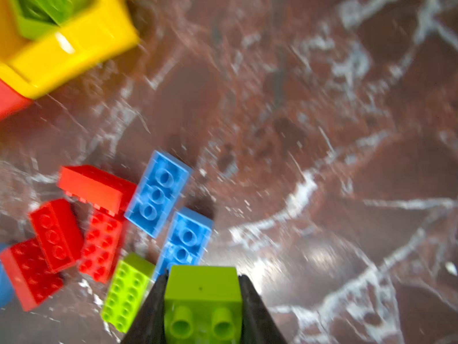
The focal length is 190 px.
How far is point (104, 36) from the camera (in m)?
0.152
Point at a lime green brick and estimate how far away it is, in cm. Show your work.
Pixel: (202, 291)
Edge pixels: (164, 304), (242, 304)
Span in pixels = 242 − 164 = 78 px
Real span ≈ 3.0 cm
Depth = focal length × real span / span in pixels = 190 × 3.0 / 78 = 7.3 cm
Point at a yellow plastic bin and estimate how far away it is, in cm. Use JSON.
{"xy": [37, 64], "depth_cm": 16.2}
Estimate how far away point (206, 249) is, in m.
0.186
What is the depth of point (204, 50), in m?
0.171
